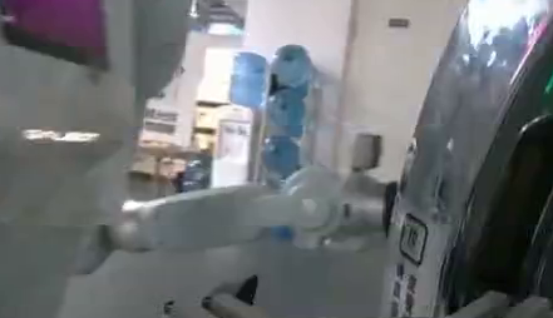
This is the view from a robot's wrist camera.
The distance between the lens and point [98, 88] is 30.9 cm.
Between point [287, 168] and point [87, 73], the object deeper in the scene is point [287, 168].
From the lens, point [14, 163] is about 25.7 cm away.
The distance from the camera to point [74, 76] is 29.0 cm.
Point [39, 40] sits 26.6 cm from the camera.
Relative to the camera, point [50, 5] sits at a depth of 27.6 cm.
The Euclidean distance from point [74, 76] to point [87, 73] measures 1.1 cm.
